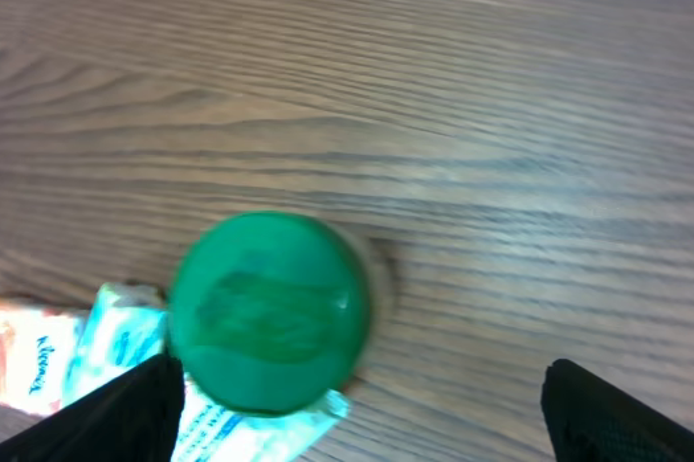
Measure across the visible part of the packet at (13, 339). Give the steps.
Physical span ≈ 5.1 cm
Edges: (1, 403), (22, 300)
Span in pixels = sqrt((22 - 1)^2 + (403 - 300)^2) = 105 px
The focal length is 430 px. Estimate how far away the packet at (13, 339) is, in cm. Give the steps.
Depth = focal length * physical span / span in pixels = 430 * 5.1 / 105 = 20.9 cm
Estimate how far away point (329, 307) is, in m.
0.132
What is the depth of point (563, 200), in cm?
20.1
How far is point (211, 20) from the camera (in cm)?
24.4
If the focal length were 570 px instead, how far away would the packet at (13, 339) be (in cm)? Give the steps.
Depth = focal length * physical span / span in pixels = 570 * 5.1 / 105 = 27.7 cm
